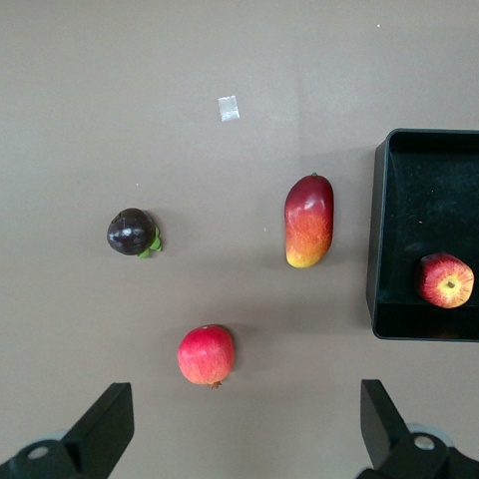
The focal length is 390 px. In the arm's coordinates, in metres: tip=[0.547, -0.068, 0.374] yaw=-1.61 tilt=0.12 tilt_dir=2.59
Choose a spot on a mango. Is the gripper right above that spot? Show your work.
Mango: at (309, 221)
Where the gripper would land: (282, 235)
Gap right in the image: about 0.035 m
Gap up in the image: about 0.026 m
Image right, in the arm's axes = (cos(yaw), sin(yaw)) = (cos(-1.61), sin(-1.61)) = (-0.039, -0.999)
Image up, in the arm's axes = (-sin(yaw), cos(yaw)) = (0.999, -0.039)
Move = gap right * image right + gap up * image up = 0.035 * (-0.039, -0.999) + 0.026 * (0.999, -0.039) = (0.025, -0.036) m
Goal = tip + move = (0.547, -0.068) + (0.025, -0.036) = (0.572, -0.104) m
Length of the move = sqrt(0.025^2 + (-0.036)^2) = 0.044 m
Lined up (within 0.02 m)? 0.044 >= 0.02, so no
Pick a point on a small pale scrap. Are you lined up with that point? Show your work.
Small pale scrap: at (228, 109)
Where the gripper would land: (282, 235)
Gap right in the image: about -0.070 m
Gap up in the image: about 0.168 m
Image right, in the arm's axes = (cos(yaw), sin(yaw)) = (cos(-1.61), sin(-1.61)) = (-0.039, -0.999)
Image up, in the arm's axes = (-sin(yaw), cos(yaw)) = (0.999, -0.039)
Move = gap right * image right + gap up * image up = -0.070 * (-0.039, -0.999) + 0.168 * (0.999, -0.039) = (0.171, 0.063) m
Goal = tip + move = (0.547, -0.068) + (0.171, 0.063) = (0.718, -0.005) m
Length of the move = sqrt(0.171^2 + 0.063^2) = 0.182 m
Lined up (within 0.02 m)? 0.182 >= 0.02, so no
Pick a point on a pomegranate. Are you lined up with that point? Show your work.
Pomegranate: at (206, 355)
Where the gripper would land: (282, 235)
Gap right in the image: about -0.102 m
Gap up in the image: about -0.150 m
Image right, in the arm's axes = (cos(yaw), sin(yaw)) = (cos(-1.61), sin(-1.61)) = (-0.039, -0.999)
Image up, in the arm's axes = (-sin(yaw), cos(yaw)) = (0.999, -0.039)
Move = gap right * image right + gap up * image up = -0.102 * (-0.039, -0.999) + (-0.150) * (0.999, -0.039) = (-0.146, 0.108) m
Goal = tip + move = (0.547, -0.068) + (-0.146, 0.108) = (0.401, 0.040) m
Length of the move = sqrt((-0.146)^2 + 0.108^2) = 0.182 m
Lined up (within 0.02 m)? 0.182 >= 0.02, so no
